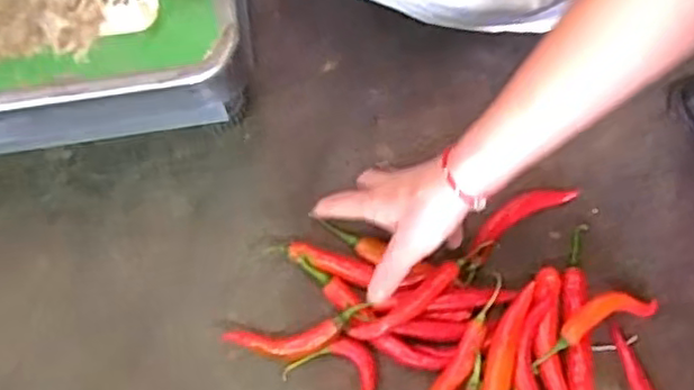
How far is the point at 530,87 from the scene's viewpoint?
418 mm

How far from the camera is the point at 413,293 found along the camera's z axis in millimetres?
553

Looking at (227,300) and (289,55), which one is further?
(289,55)

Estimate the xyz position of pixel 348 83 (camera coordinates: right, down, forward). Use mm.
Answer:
(1, -106, 668)

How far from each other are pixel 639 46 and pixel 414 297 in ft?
0.85

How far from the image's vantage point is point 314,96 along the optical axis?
665mm

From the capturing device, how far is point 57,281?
0.61 metres

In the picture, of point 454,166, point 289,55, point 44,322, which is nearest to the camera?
point 454,166

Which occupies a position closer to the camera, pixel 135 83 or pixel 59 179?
pixel 135 83

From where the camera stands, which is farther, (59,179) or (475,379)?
(59,179)

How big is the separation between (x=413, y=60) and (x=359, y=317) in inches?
10.25

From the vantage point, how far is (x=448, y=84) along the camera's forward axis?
2.171 feet

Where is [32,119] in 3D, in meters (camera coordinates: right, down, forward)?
(-0.228, -0.055, 0.518)

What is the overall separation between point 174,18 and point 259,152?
0.537ft

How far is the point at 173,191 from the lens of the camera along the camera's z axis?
0.64 meters

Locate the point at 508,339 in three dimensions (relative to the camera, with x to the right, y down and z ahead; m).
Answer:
(0.128, 0.114, 0.546)

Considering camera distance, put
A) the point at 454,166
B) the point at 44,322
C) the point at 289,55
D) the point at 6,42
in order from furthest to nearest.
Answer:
the point at 289,55
the point at 44,322
the point at 6,42
the point at 454,166

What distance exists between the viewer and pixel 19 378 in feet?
1.87

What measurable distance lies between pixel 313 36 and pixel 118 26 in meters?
0.21

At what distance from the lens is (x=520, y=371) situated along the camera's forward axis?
0.54m

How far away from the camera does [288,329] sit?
1.901ft

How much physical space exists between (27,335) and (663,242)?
1.776ft

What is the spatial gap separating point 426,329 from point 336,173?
0.546 ft
